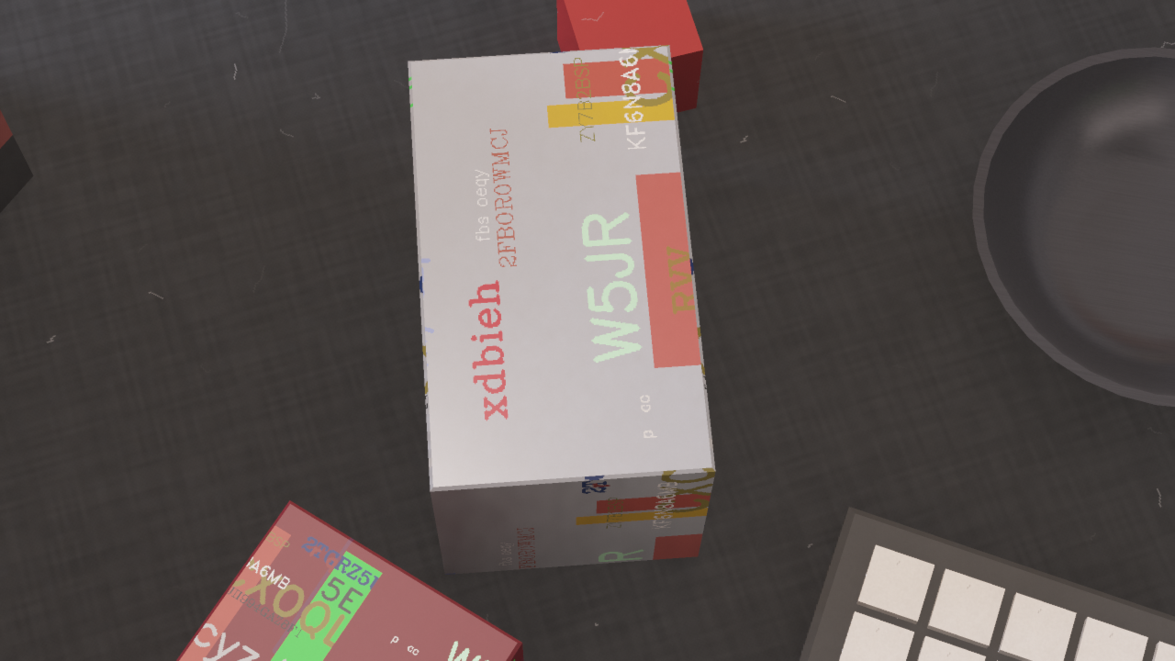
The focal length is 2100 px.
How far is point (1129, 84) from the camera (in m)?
0.600
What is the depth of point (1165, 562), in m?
0.566
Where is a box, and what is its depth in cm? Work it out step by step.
Position in the image: (558, 310)
Edge pixels: (545, 52), (577, 564)
Apparent size = √((577 − 545)² + (564 − 52)²) = 513 px
Real size ≈ 13.5 cm
Distance = focal length × real size ÷ apparent size = 2100 × 13.5 ÷ 513 = 55.3 cm
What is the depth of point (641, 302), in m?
0.516
